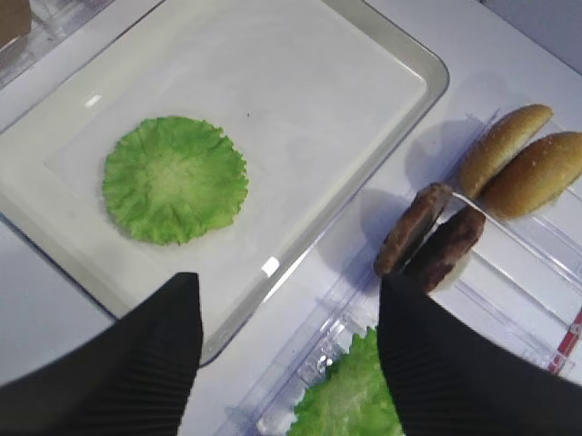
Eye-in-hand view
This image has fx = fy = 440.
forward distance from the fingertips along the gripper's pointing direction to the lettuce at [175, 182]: 24 centimeters
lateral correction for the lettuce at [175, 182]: left
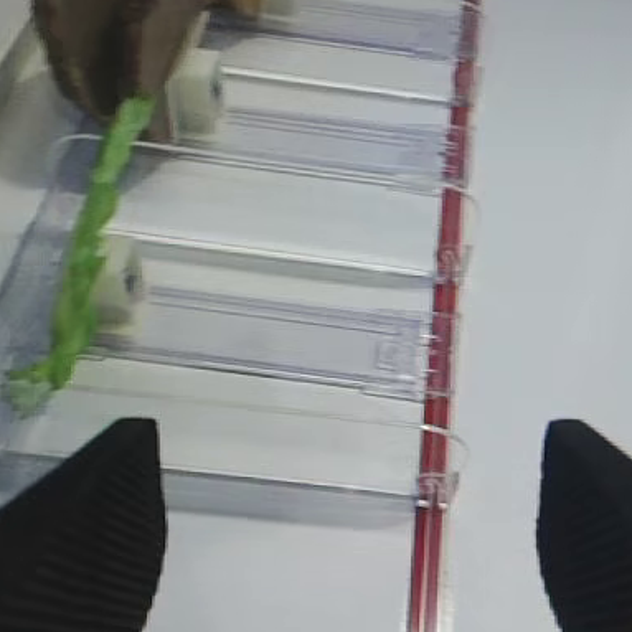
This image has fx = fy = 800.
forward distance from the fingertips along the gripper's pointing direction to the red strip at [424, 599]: 11 centimeters
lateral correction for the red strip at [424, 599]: right
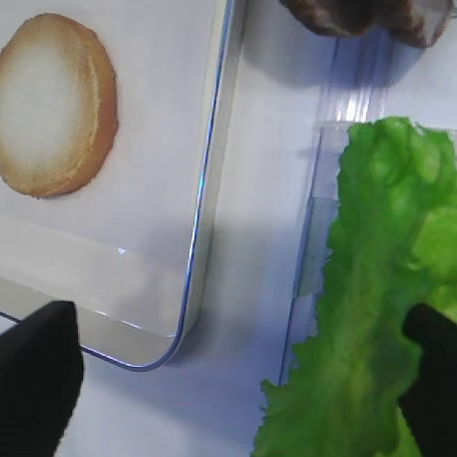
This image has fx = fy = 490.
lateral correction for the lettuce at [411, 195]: right
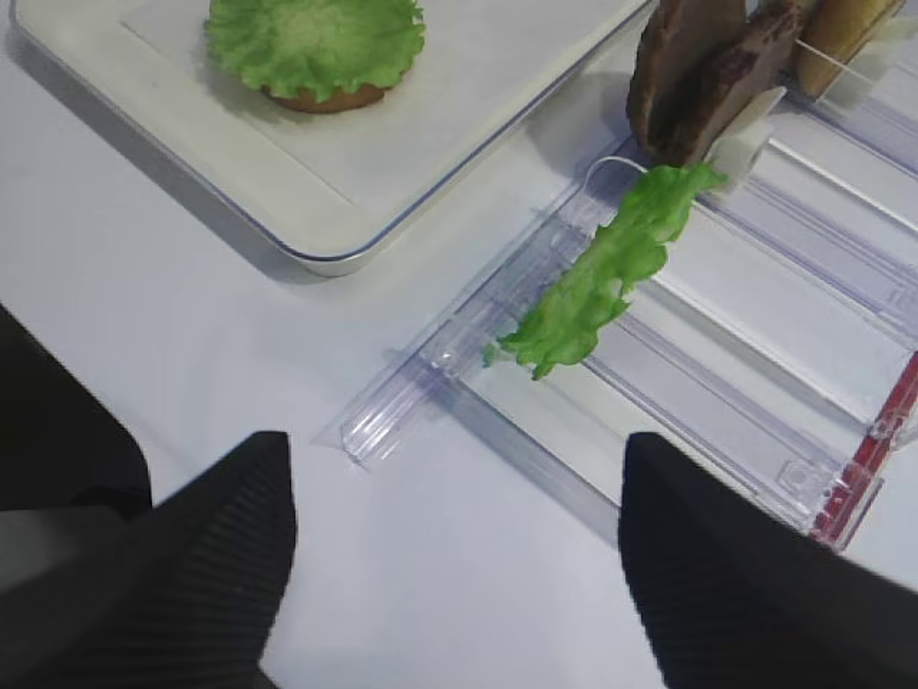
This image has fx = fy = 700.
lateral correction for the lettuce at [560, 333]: right
